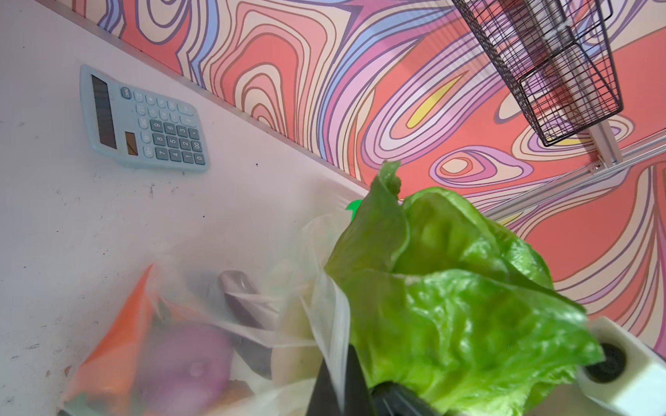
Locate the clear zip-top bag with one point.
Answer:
[188,347]

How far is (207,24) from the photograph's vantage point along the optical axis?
0.43m

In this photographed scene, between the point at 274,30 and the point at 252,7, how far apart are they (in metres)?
0.04

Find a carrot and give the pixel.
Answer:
[120, 338]

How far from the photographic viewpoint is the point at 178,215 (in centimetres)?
37.0

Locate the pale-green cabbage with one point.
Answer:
(467, 314)

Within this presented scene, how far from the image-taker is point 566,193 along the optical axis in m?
0.70

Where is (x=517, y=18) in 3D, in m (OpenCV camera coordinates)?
(0.288, -0.274, 0.404)

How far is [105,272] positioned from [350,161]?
513 mm

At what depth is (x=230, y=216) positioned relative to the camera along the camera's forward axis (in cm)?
41.9

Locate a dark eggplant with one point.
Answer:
[245, 306]

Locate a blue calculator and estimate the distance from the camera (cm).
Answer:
(144, 120), 37.0 cm

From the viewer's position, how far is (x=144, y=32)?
442 mm

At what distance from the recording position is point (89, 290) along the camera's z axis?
28.3 centimetres

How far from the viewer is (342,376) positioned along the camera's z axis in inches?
2.97

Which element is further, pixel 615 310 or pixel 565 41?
pixel 615 310

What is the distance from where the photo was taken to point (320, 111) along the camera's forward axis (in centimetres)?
55.9

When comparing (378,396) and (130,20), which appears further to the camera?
(130,20)

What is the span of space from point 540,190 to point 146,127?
933mm

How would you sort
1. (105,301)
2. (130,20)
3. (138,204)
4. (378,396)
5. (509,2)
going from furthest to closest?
1. (130,20)
2. (509,2)
3. (138,204)
4. (105,301)
5. (378,396)

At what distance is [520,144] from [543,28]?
287 millimetres

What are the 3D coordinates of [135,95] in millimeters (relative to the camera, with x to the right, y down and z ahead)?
(-278, -147, 377)
